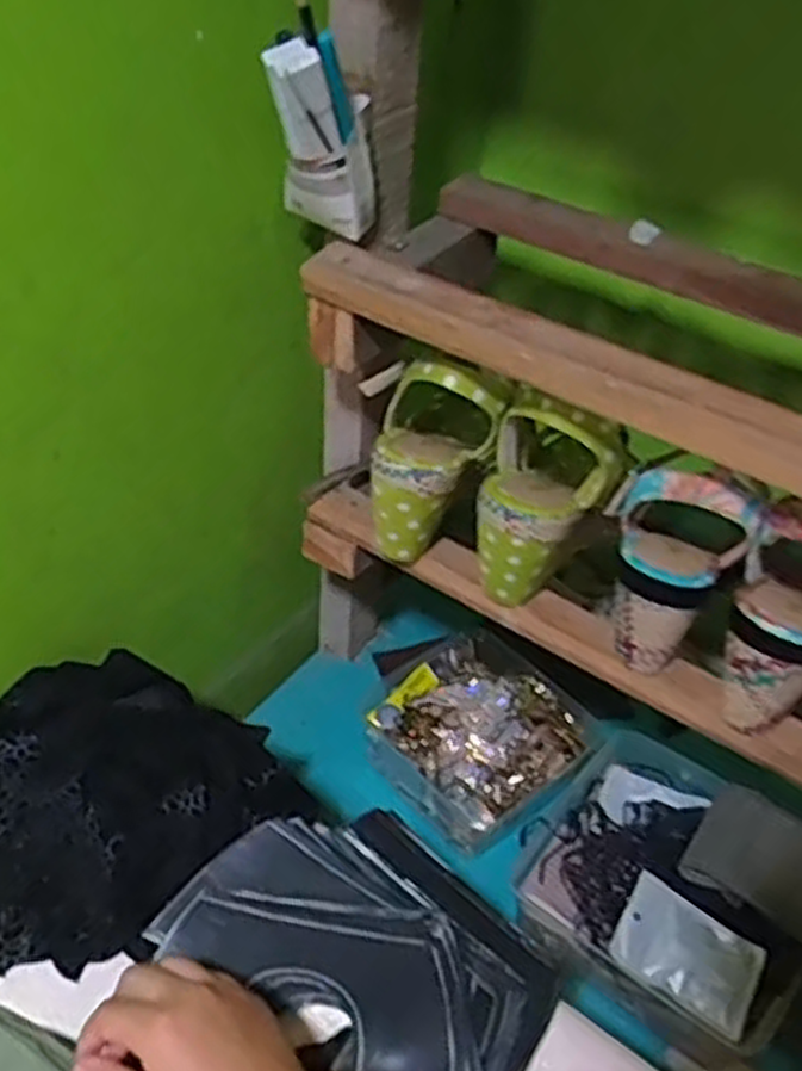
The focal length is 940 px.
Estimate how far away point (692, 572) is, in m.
0.540
